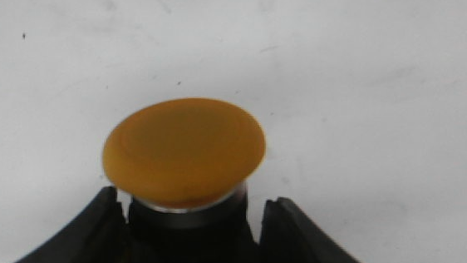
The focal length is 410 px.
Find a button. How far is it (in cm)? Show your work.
Pixel: (179, 153)
Edges: (103, 153), (263, 153)
Apparent size = 263 - 103 = 160 px
Real size: about 4.2 cm
Distance from the camera = focal length * real size / apparent size = 410 * 4.2 / 160 = 10.8 cm
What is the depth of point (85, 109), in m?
0.23
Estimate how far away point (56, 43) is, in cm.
22.7
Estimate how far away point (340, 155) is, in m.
0.23
